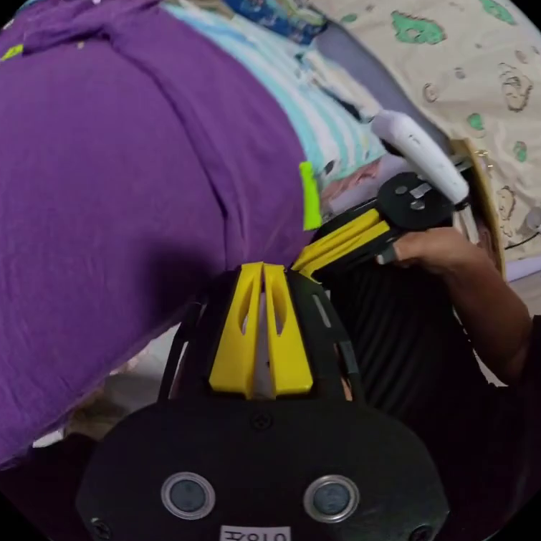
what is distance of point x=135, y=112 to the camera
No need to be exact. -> 9 cm
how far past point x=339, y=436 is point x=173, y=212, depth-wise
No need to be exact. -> 8 cm
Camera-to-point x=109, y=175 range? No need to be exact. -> 9 cm
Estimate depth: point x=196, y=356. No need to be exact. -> 7 cm
